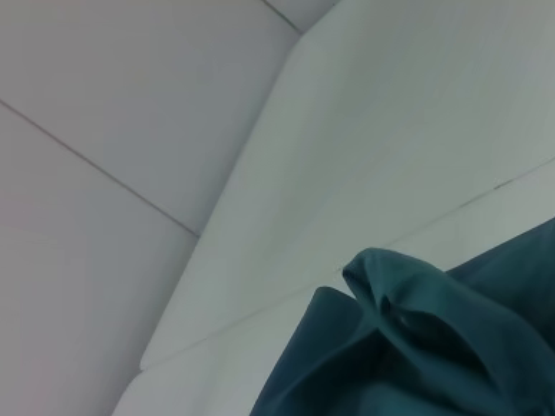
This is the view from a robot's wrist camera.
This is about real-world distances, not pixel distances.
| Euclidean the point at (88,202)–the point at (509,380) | 32 inches |
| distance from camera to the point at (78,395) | 40 inches |
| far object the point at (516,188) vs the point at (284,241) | The point at (284,241) |
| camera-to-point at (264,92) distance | 50 inches |
